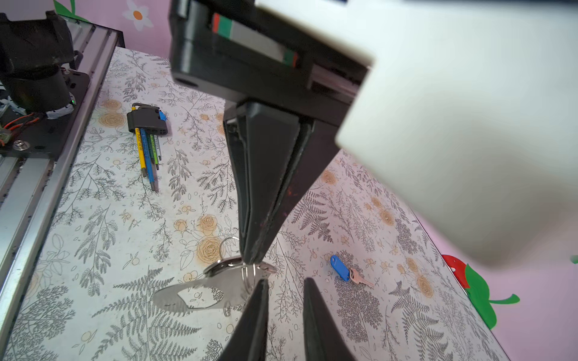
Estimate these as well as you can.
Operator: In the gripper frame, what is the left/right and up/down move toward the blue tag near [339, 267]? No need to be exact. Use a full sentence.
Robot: In the gripper's own frame, pointing the fingers straight at the blue tag near [339, 267] calls for a shift of 10 cm to the right and 21 cm down.
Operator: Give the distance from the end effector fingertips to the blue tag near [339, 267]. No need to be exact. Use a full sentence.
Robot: Measured at the fingertips, my distance to the blue tag near [339, 267] is 30 cm.
